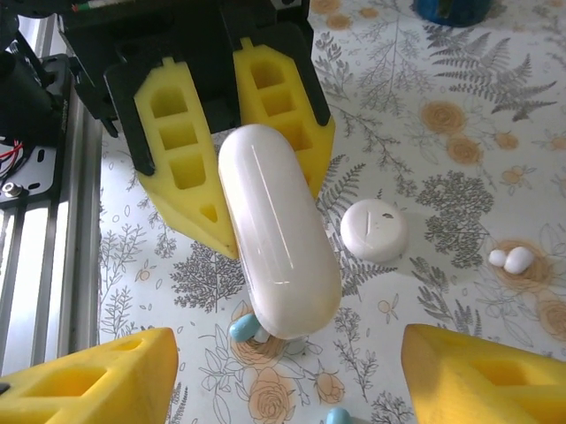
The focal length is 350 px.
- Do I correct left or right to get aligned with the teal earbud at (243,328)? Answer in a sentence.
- Measured against the claw, the teal earbud at (243,328) lies left.
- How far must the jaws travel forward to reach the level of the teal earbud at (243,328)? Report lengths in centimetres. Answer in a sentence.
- Along the gripper's pointing direction, the teal earbud at (243,328) lies ahead of the fingertips by 10.5 cm.
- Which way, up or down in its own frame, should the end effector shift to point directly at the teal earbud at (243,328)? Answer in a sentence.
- In the tool frame, pointing straight at the teal earbud at (243,328) requires the gripper to move down.
